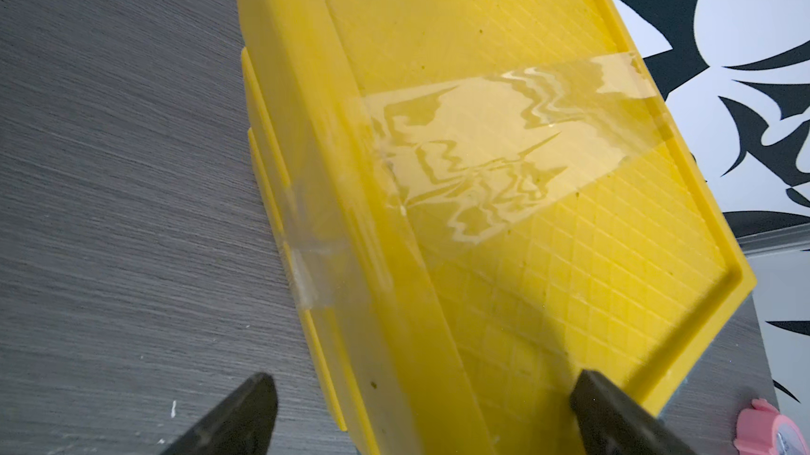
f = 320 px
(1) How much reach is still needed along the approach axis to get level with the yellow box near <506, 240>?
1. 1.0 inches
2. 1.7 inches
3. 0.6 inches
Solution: 1
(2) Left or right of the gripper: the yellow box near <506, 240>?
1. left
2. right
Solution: 2
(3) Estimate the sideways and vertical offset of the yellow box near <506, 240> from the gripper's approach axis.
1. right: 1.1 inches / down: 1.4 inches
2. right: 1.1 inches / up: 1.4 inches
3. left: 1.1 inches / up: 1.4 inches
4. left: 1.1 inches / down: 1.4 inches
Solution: 2
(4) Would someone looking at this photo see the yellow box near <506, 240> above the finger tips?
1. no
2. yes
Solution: 2
